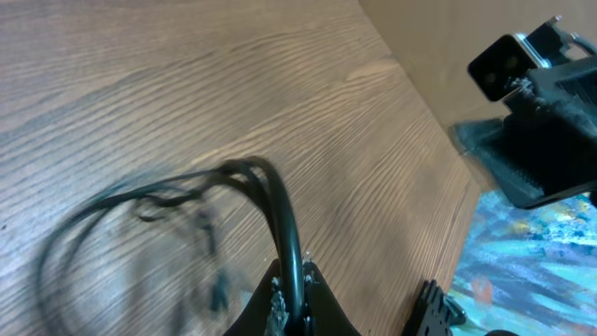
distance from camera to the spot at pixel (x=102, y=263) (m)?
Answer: approx. 0.261 meters
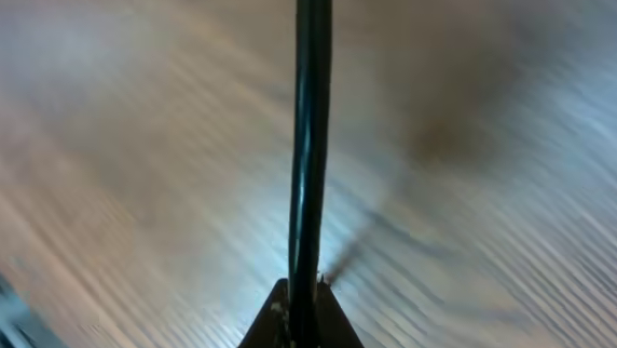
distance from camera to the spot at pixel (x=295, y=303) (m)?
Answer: approx. 0.078 meters
